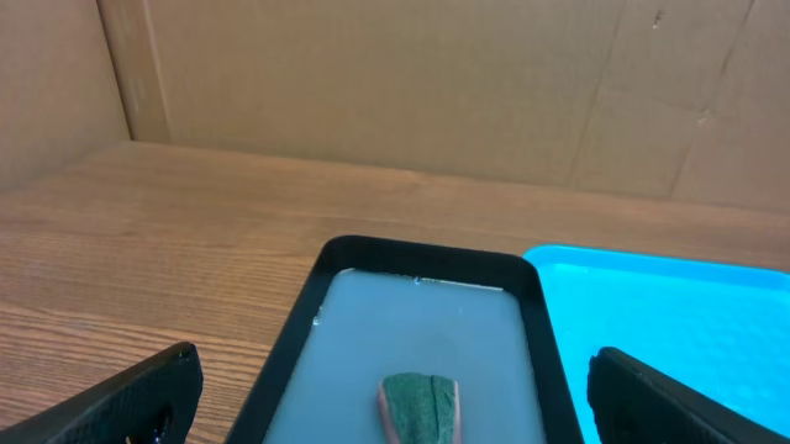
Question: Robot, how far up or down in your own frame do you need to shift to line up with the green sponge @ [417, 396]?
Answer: Down: 131 millimetres.

